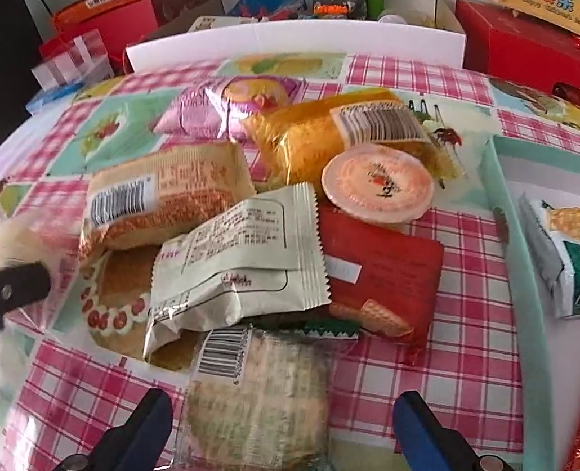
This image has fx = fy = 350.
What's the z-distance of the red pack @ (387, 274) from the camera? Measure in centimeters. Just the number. 12.7
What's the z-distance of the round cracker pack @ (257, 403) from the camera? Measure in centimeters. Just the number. 10.5
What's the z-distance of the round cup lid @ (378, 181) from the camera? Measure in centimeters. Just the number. 14.4
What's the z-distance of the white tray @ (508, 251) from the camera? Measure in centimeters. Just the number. 14.5
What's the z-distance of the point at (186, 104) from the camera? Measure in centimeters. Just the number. 22.3
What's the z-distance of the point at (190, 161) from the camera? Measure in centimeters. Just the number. 16.4
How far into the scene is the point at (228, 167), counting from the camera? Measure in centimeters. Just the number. 17.1
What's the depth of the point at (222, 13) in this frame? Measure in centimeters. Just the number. 59.3
